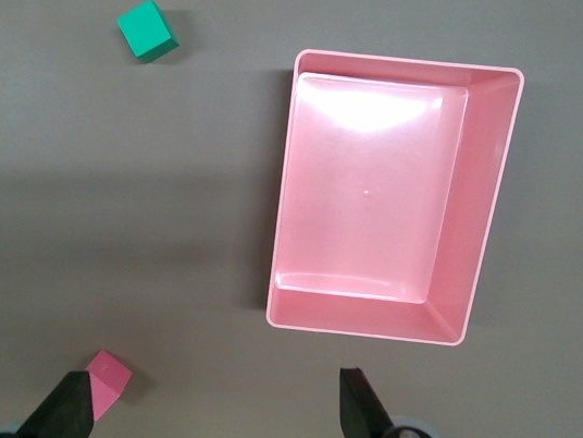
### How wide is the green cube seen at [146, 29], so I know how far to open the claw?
50 mm

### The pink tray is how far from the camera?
553 mm

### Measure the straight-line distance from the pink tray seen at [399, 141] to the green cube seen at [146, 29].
347 mm

